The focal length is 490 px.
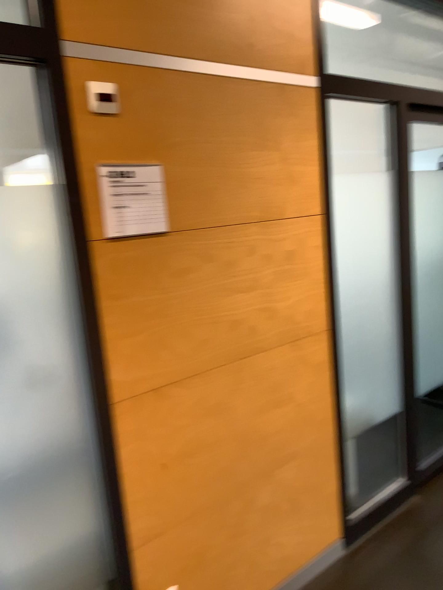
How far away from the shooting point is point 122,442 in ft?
5.07

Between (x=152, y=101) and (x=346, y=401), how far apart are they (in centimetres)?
165

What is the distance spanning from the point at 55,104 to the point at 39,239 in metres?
0.37

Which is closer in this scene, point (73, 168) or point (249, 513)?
point (73, 168)

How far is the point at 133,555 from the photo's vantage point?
160 cm

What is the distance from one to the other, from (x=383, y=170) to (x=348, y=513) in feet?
5.74

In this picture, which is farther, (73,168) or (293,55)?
(293,55)

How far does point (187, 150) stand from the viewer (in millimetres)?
1636

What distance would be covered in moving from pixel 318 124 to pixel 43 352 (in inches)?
56.5

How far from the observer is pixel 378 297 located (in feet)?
8.24

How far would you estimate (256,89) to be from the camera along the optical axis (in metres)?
1.82

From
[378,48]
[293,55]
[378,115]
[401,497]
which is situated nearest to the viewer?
[293,55]

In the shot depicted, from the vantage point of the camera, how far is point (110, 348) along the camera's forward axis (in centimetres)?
149

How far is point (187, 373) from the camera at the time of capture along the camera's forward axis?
170 cm

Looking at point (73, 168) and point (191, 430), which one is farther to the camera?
point (191, 430)

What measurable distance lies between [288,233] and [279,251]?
0.09 meters

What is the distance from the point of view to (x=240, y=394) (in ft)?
6.16

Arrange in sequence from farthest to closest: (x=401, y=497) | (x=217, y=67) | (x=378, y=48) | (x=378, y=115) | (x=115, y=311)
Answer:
(x=378, y=48), (x=401, y=497), (x=378, y=115), (x=217, y=67), (x=115, y=311)

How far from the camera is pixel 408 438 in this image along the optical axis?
2.69 meters

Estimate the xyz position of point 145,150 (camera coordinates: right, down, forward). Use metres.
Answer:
(-0.23, -0.43, 1.53)

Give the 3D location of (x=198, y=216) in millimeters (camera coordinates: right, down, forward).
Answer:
(-76, -248, 1688)

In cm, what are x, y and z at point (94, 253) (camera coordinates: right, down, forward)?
(-37, -10, 144)

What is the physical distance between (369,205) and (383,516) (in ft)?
5.21
